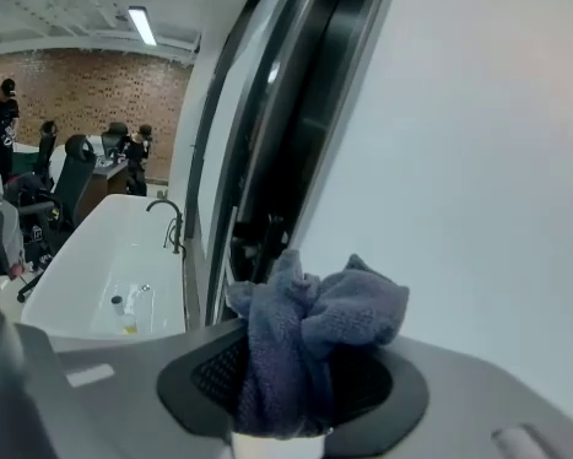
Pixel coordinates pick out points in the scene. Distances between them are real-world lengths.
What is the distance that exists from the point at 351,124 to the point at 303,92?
9.0cm

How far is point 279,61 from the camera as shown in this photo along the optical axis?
0.590ft

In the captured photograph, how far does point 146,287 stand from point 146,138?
2136mm

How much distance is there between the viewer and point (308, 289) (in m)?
0.09

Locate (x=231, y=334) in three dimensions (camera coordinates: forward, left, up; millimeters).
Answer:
(78, 26, -49)

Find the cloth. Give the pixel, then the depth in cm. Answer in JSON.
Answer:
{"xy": [306, 334], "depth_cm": 7.4}

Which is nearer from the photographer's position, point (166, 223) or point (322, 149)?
point (322, 149)

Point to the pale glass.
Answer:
[515,166]

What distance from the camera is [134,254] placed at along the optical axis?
1.34 m

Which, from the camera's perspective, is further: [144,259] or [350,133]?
[144,259]

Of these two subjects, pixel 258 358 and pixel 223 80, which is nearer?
pixel 258 358

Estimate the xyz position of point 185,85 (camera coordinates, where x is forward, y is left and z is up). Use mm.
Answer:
(2725, 1913, 2698)

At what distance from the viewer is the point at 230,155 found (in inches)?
10.07

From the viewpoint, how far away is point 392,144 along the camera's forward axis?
117mm

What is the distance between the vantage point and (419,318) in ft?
0.31

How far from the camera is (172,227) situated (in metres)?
1.43

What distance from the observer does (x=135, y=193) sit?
206.6cm

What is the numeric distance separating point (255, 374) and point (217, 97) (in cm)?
192.7

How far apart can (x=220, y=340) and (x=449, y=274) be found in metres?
0.12
